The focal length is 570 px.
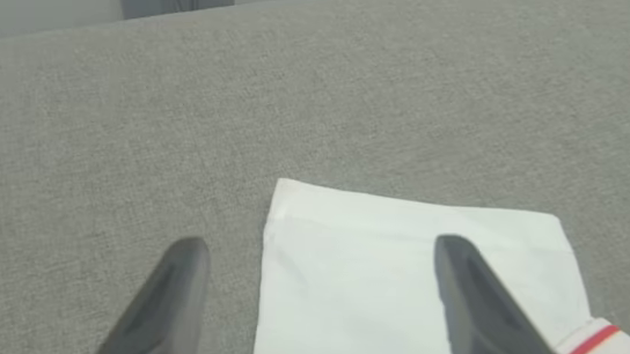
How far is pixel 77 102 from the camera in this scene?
25.5 cm

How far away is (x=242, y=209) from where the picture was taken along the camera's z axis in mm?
227

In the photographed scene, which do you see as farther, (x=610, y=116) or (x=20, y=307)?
(x=610, y=116)

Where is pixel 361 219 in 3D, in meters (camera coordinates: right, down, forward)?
(0.019, 0.017, 0.225)

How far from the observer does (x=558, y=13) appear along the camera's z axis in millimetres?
346

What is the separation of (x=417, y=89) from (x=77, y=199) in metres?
0.163

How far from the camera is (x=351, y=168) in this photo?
0.245 metres

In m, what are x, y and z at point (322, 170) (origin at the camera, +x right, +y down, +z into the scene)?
(0.004, -0.003, 0.243)

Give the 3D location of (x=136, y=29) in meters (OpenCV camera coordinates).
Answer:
(-0.090, -0.074, 0.293)

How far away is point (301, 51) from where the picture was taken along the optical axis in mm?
292

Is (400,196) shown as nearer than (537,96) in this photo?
Yes

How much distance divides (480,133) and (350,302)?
0.371 feet

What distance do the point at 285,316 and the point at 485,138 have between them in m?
0.132

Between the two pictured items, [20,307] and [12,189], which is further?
[12,189]

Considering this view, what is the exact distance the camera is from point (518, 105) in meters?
0.283

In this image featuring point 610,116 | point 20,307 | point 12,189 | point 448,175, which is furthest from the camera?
point 610,116

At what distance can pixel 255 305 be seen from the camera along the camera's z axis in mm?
202

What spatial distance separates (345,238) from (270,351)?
52mm

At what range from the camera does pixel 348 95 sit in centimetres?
27.4

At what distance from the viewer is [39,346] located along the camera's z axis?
0.186 m

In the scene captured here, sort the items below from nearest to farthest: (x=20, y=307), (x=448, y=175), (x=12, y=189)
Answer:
(x=20, y=307), (x=12, y=189), (x=448, y=175)

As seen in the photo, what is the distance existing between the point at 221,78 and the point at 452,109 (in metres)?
0.111

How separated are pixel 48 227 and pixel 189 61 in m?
0.107
